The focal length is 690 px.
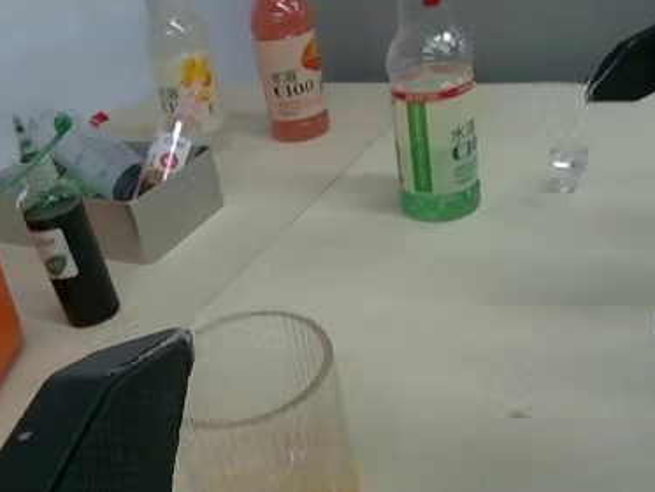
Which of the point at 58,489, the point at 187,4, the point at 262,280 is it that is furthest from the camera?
the point at 187,4

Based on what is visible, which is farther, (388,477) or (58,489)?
(388,477)

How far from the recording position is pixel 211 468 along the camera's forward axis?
0.249 metres

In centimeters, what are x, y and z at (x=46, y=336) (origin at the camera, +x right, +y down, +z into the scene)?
(-19.0, 6.1, 47.5)

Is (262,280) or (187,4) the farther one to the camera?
(187,4)

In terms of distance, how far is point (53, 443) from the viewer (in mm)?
67

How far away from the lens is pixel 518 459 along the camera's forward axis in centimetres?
31.5

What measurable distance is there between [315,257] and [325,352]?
0.252 meters

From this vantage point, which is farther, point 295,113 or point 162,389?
point 295,113

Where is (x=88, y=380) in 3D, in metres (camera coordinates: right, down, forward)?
(-0.026, 0.015, 0.077)

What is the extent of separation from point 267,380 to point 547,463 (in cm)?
13.4

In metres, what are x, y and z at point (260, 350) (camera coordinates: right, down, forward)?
(-0.028, 0.044, 0.291)

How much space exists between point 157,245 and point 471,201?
242 millimetres

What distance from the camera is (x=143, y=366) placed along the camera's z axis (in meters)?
0.084

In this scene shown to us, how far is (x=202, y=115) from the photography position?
692 mm

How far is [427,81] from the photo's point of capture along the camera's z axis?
48.2 centimetres

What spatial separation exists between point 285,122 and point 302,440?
0.498 meters

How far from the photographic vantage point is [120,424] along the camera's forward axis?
7.5cm

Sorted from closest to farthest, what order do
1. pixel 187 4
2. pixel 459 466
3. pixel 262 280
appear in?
pixel 459 466 → pixel 262 280 → pixel 187 4

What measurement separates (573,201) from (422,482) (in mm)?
291

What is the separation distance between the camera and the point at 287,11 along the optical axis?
676 mm

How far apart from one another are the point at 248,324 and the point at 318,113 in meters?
0.454

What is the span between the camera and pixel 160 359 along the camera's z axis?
0.090m
